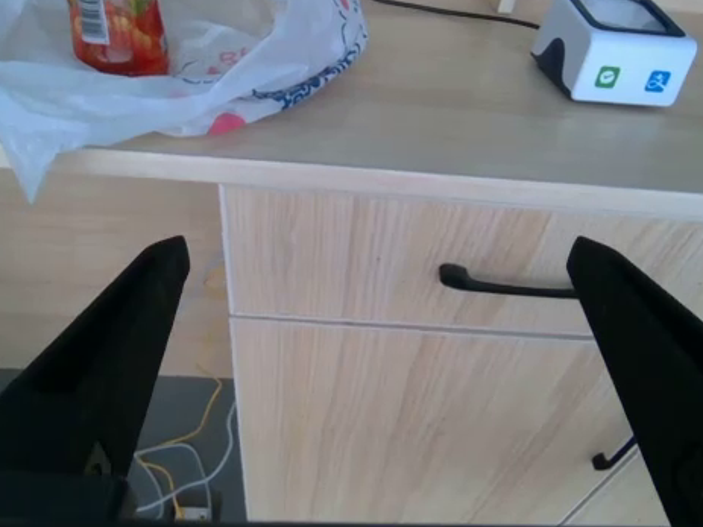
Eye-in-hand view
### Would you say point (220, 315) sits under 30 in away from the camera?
No.

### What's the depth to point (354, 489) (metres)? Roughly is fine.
That's 0.65 m.

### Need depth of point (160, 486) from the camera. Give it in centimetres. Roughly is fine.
The camera is 109 cm from point (160, 486).

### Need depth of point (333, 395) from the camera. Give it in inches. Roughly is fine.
Estimated at 20 in.

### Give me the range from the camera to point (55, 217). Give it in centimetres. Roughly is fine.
The camera is 95 cm from point (55, 217).

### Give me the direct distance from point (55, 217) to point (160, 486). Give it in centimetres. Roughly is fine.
About 62 cm, straight-line.

